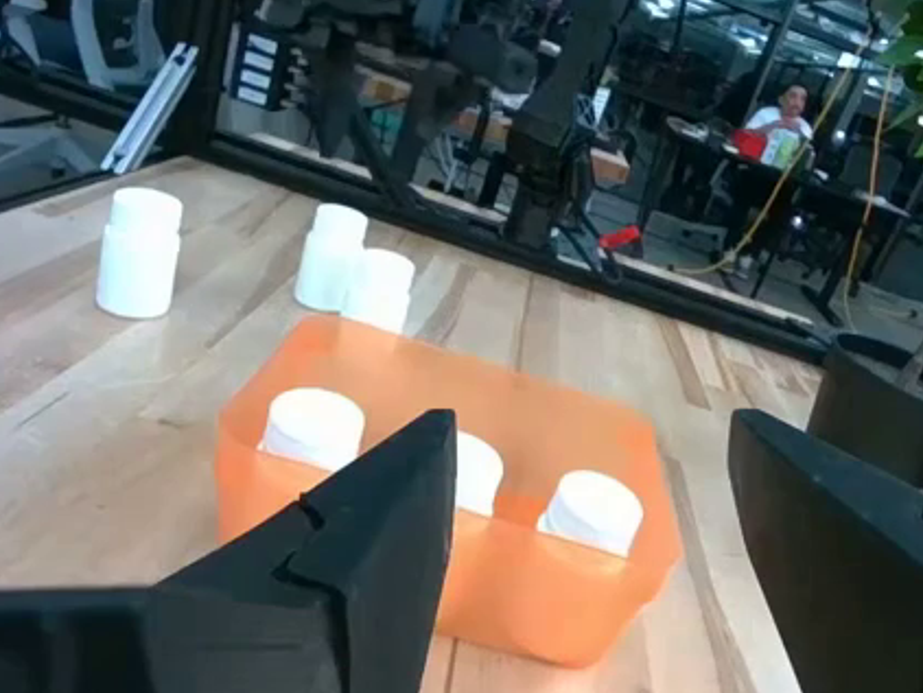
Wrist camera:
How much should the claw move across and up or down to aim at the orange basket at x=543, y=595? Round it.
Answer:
Left by 1 centimetre, then down by 14 centimetres
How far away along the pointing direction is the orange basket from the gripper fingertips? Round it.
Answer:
13 centimetres
